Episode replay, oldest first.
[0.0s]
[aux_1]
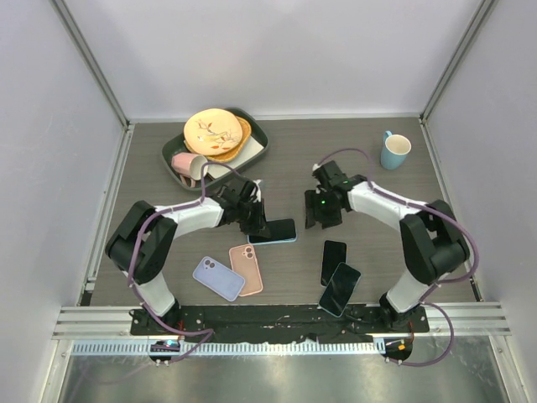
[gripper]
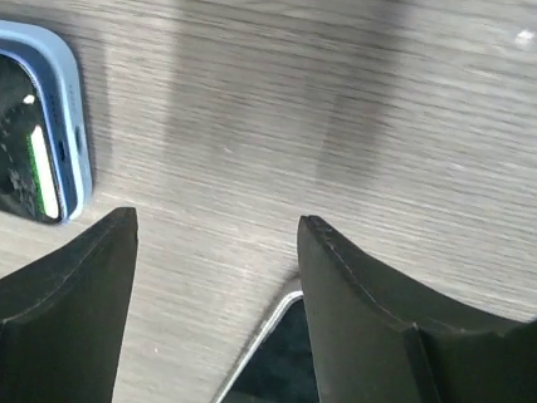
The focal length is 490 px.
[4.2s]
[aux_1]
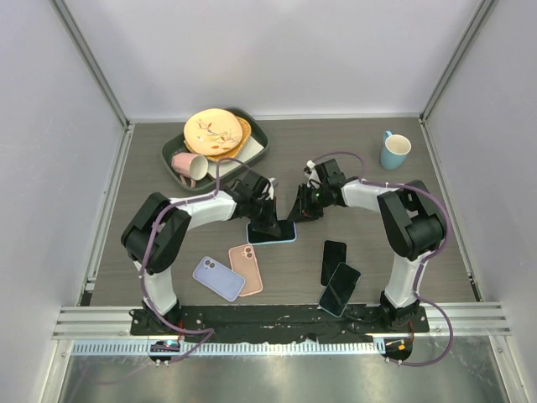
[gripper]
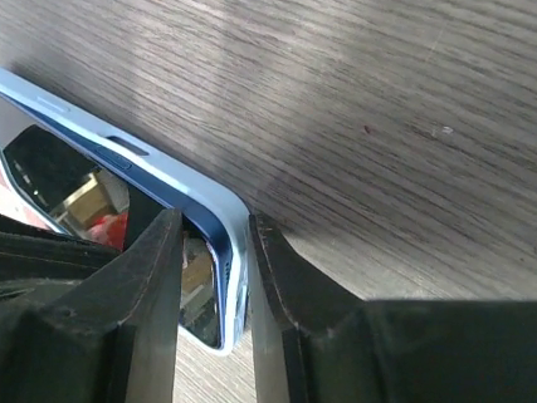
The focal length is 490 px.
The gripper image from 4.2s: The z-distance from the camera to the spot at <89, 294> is 83 mm.
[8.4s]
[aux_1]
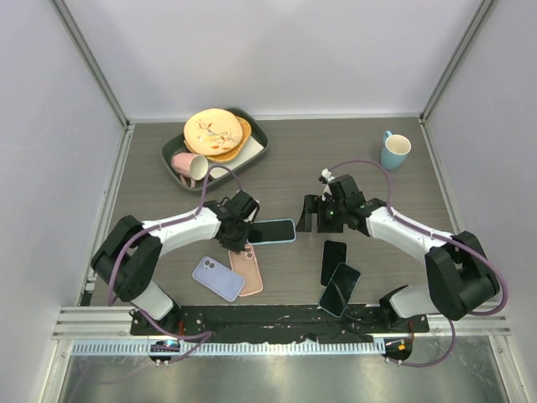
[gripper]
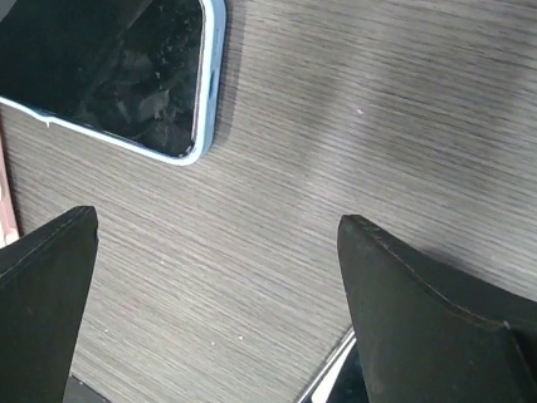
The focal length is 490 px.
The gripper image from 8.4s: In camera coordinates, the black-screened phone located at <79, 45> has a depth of 200 mm.
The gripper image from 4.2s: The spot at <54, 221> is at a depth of 218 mm.
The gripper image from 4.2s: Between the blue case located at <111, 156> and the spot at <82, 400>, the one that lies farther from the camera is the blue case located at <111, 156>.
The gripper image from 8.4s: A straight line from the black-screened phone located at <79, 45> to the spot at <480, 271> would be 179 mm long.
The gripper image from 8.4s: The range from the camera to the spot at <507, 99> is 154 mm.
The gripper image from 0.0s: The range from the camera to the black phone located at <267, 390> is 231 mm.
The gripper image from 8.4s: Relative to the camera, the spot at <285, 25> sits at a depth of 172 mm.
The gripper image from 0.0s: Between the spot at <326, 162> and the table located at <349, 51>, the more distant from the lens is the spot at <326, 162>.
